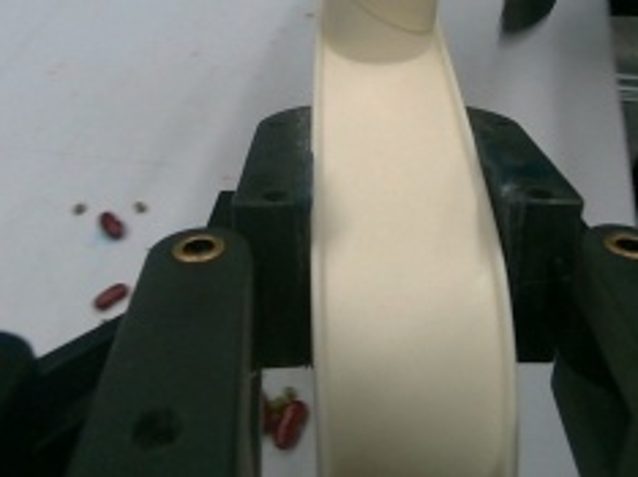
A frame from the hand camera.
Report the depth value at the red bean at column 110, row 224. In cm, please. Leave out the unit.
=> 26.5
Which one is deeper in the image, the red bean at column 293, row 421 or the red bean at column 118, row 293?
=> red bean at column 118, row 293
